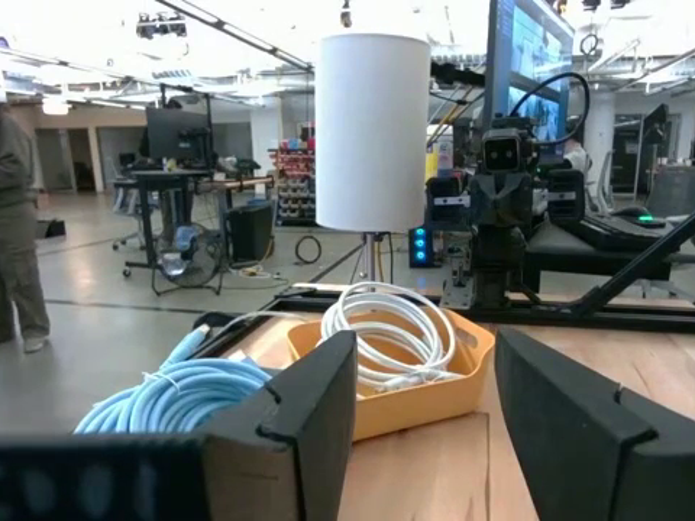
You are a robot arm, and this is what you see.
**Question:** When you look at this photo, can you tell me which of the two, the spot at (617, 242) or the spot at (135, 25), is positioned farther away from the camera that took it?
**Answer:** The spot at (135, 25)

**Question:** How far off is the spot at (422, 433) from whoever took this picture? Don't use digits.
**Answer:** Forty-one centimetres

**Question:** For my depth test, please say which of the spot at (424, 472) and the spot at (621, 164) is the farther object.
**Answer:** The spot at (621, 164)

